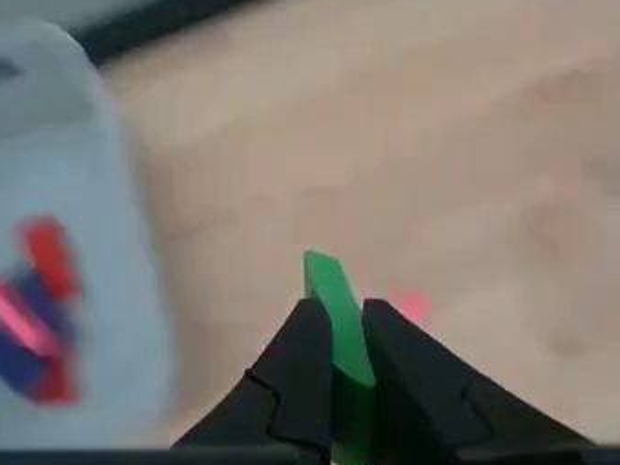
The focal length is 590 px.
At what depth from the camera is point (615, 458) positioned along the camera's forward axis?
0.036m

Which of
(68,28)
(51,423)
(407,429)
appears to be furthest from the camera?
(68,28)

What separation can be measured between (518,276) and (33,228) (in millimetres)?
269

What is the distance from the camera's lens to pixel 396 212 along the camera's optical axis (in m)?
0.330

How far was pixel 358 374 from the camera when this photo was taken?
8.6 cm

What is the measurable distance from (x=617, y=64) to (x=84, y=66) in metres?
0.298

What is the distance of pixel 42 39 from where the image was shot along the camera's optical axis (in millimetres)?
270

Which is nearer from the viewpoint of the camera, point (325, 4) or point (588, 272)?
point (588, 272)

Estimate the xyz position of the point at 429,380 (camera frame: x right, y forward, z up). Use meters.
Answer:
(0.015, 0.074, -0.018)

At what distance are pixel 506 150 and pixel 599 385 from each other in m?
0.134

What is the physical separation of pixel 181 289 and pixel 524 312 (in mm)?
184

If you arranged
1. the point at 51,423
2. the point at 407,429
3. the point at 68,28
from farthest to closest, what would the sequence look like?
the point at 68,28 → the point at 51,423 → the point at 407,429

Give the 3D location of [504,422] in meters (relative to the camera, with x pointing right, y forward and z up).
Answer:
(0.021, 0.063, -0.020)

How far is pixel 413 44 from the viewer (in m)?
0.352

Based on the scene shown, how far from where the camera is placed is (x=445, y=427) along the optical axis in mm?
63

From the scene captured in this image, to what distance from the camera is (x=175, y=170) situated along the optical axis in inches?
13.21

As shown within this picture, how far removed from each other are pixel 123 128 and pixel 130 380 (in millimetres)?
139

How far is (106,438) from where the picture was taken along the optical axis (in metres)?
0.303

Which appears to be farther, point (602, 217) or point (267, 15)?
point (267, 15)

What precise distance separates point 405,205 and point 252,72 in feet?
0.393

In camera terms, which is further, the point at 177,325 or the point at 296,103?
the point at 296,103

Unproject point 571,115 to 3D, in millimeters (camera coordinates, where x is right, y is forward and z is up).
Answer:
(150, 342, 67)

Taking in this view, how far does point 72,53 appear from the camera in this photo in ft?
0.911
